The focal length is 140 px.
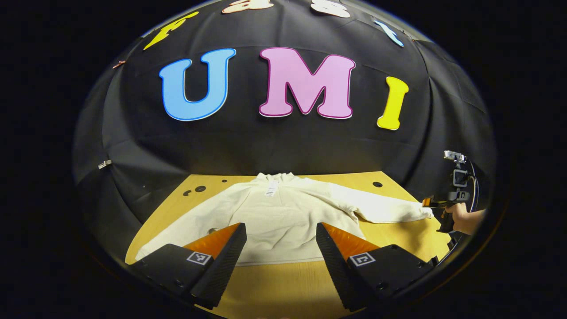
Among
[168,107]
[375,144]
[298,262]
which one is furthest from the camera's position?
[375,144]

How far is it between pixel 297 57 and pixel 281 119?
0.275 m

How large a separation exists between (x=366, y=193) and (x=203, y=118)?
29.10 inches

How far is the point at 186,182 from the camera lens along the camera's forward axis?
2.049ft

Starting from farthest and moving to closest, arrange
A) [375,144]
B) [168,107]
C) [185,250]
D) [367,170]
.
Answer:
[367,170], [375,144], [168,107], [185,250]

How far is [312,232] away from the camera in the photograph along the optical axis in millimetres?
350

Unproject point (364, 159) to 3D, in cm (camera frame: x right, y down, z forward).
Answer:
(40.5, -1.8, 62.4)

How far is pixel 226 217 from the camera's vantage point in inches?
15.52

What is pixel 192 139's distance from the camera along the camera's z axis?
520 mm

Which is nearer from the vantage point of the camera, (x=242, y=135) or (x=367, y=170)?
(x=242, y=135)

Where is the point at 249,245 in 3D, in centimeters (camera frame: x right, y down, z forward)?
(-8.6, 24.4, 30.4)

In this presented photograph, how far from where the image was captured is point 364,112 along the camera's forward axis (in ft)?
1.564

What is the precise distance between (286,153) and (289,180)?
143 mm

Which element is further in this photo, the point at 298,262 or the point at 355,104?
the point at 355,104

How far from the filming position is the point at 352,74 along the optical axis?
39.3 cm

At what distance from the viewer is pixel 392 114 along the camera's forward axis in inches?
18.54

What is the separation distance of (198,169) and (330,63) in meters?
0.814

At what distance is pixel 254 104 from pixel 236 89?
0.296 ft

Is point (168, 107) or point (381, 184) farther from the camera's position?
point (381, 184)

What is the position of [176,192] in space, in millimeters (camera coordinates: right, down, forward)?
(-517, 163, 533)

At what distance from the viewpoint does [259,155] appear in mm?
602

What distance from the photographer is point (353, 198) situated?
1.603ft

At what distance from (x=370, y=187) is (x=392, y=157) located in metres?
0.255
